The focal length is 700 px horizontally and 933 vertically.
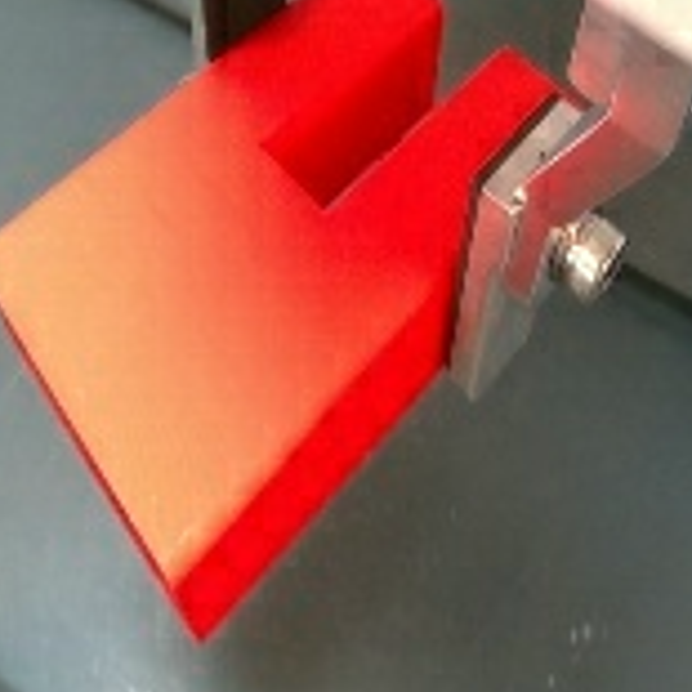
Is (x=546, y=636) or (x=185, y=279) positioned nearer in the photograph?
(x=185, y=279)

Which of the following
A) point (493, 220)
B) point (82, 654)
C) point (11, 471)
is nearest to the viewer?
point (493, 220)

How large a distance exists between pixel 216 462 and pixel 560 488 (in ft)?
0.52

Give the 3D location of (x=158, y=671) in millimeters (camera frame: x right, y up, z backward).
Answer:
(-55, -72, -203)

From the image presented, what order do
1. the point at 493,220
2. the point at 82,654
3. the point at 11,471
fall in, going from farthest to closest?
1. the point at 11,471
2. the point at 82,654
3. the point at 493,220

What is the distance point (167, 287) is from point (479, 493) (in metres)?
0.14

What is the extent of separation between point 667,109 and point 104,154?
0.10 meters

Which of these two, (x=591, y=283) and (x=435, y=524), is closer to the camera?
(x=591, y=283)

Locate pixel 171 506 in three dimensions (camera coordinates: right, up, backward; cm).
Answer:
(-2.7, -1.8, -10.5)

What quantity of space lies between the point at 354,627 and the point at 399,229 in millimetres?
116

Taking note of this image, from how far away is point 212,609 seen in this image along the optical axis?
0.373ft

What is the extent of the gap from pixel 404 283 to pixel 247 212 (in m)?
0.03

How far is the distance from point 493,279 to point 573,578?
0.431 ft

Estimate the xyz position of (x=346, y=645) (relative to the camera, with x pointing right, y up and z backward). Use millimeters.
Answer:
(0, -68, -210)

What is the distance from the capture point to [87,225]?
0.13 meters

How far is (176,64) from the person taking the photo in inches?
12.31

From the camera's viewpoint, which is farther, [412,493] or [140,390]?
[412,493]

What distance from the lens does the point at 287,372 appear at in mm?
116

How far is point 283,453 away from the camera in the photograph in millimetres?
110

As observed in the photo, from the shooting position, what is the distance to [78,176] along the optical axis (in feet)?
0.44

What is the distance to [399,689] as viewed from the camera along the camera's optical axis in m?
0.21

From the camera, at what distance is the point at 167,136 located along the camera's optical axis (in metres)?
0.14

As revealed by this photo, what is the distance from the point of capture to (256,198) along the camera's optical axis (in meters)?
0.13
